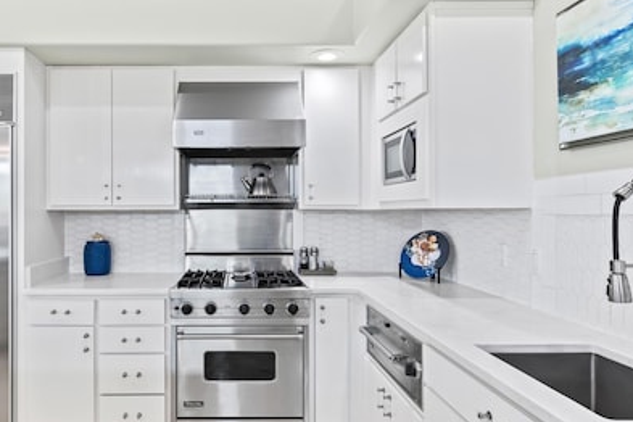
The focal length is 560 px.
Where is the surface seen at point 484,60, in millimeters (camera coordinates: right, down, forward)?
(719, -659, 2559)

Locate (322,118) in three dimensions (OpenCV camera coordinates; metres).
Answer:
(0.03, -0.58, 3.51)

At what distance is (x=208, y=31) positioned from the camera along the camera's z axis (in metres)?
3.03

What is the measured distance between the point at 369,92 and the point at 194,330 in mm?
1803

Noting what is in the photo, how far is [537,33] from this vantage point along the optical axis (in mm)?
2556

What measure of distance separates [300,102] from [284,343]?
4.70 feet

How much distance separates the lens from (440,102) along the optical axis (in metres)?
2.52

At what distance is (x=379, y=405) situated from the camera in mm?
2679

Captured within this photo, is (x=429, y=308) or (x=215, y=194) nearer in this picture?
(x=429, y=308)

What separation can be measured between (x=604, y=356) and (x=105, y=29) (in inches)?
108

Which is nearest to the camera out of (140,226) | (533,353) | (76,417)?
(533,353)

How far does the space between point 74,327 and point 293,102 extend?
5.99 feet

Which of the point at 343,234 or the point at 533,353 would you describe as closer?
the point at 533,353

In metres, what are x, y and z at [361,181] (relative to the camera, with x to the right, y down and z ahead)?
(0.27, -0.19, 3.55)

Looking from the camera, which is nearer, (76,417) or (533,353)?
(533,353)

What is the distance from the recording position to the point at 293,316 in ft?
10.1

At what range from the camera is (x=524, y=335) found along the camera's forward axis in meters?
1.98

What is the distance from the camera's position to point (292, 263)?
12.4 feet

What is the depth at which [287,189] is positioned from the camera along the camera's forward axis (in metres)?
3.78

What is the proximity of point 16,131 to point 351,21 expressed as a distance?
1.96 m

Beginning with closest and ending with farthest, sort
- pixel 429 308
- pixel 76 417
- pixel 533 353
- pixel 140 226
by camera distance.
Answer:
pixel 533 353
pixel 429 308
pixel 76 417
pixel 140 226

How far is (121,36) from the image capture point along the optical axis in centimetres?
298

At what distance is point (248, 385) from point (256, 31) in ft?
6.46
